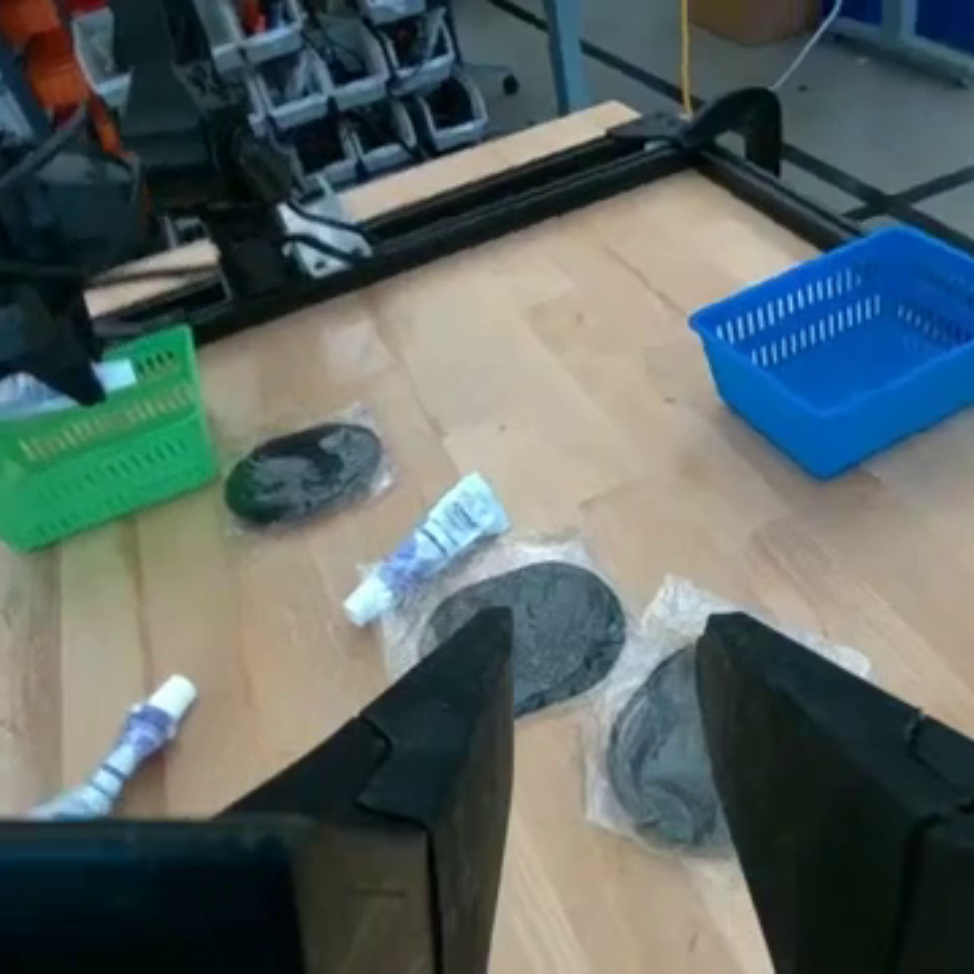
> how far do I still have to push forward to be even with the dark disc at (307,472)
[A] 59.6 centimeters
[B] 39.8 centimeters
B
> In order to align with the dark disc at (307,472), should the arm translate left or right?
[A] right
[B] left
B
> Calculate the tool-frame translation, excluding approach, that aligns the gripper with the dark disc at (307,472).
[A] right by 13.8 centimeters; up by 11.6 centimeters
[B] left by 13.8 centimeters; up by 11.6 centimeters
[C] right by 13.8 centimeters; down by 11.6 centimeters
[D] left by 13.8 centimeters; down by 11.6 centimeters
D
